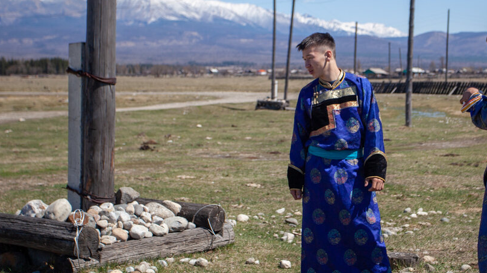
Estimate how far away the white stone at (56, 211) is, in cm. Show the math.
Endpoints: (44, 210), (71, 210)
Physical span: about 28.4 cm
Apparent span = 71 - 44 = 27 px
Focal length: about 560 px
Distance = focal length * physical span / apparent span = 560 * 28.4 / 27 = 589.0 cm
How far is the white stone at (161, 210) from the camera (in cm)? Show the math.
Endpoints: (145, 205), (174, 215)
Physical span: about 35.0 cm
Apparent span = sqrt((174 - 145)^2 + (215 - 205)^2) = 31 px
Distance = focal length * physical span / apparent span = 560 * 35.0 / 31 = 632.3 cm
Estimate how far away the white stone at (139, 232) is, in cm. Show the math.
Endpoints: (129, 232), (152, 233)
Physical span: about 24.0 cm
Apparent span = sqrt((152 - 129)^2 + (233 - 232)^2) = 23 px
Distance = focal length * physical span / apparent span = 560 * 24.0 / 23 = 584.3 cm
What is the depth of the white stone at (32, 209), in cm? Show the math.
Endpoints: (16, 212), (43, 216)
Physical span: about 29.5 cm
Apparent span = sqrt((43 - 16)^2 + (216 - 212)^2) = 27 px
Distance = focal length * physical span / apparent span = 560 * 29.5 / 27 = 611.9 cm
